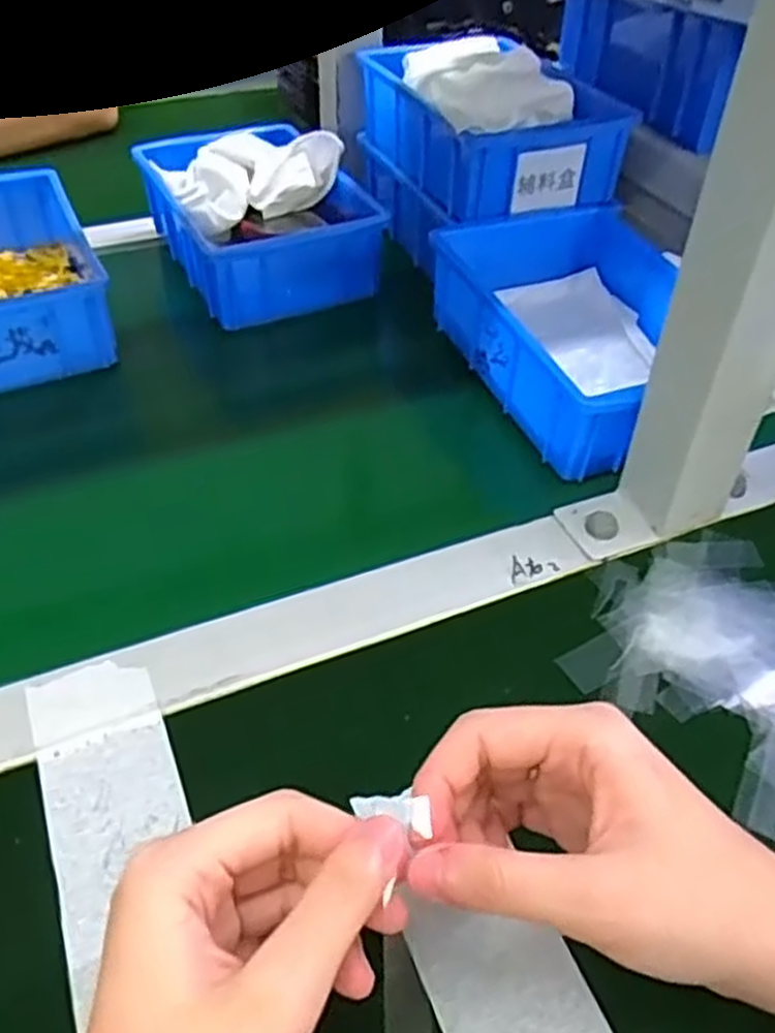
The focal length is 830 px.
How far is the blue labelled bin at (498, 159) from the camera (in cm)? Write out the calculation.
Edges: (362, 121), (622, 161)
Real size ~ 20.4 cm
Size in pixels = sqrt((622 - 362)**2 + (161 - 121)**2) = 263 px
Depth = focal length * real size / size in pixels = 830 * 20.4 / 263 = 64.4 cm
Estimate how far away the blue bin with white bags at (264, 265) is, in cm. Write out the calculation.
Edges: (154, 223), (387, 223)
Real size ~ 18.2 cm
Size in pixels = 387 - 154 = 233 px
Depth = focal length * real size / size in pixels = 830 * 18.2 / 233 = 64.8 cm
